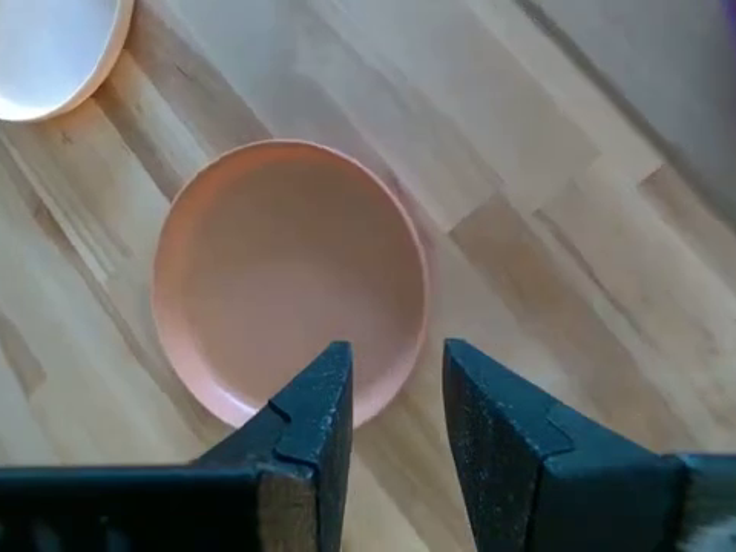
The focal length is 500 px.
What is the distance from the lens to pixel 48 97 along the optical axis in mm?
360

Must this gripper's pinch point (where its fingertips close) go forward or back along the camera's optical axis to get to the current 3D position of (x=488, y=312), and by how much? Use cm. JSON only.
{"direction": "forward", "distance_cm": 18.0}

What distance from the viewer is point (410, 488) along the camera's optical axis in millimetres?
311

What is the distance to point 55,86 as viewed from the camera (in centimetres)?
36.1

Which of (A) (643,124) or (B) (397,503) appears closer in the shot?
(A) (643,124)

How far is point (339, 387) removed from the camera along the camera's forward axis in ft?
0.263

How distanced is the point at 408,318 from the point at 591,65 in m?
0.169

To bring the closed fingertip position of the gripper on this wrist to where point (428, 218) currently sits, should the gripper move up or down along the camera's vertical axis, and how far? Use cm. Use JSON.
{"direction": "up", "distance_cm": 5.3}

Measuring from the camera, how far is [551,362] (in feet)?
0.926

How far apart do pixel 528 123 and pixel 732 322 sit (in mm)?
146

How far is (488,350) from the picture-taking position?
11.46 inches

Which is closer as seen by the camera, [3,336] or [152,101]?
[152,101]

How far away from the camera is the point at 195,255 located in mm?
339

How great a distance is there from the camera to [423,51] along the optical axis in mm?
288

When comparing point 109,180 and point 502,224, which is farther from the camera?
point 109,180

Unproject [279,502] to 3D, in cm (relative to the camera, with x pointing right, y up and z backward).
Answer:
(-0.7, -1.9, -4.0)

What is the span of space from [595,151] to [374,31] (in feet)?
0.471

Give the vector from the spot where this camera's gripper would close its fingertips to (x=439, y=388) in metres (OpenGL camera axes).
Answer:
(0.036, -0.049, -0.192)

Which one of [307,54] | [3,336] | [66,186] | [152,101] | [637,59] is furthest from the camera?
[3,336]

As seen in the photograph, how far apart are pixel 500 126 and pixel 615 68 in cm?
6.3

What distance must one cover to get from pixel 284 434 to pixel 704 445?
0.928 ft

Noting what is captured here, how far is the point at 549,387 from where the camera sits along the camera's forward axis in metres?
0.283

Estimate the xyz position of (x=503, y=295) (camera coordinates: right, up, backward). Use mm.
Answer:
(77, -11, -286)

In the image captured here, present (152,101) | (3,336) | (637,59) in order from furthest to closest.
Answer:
1. (3,336)
2. (152,101)
3. (637,59)

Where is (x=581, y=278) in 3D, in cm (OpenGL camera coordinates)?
(11.6, -0.1, -27.4)

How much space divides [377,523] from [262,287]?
170 mm

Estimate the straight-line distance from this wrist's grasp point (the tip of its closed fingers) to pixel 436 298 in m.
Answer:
0.191
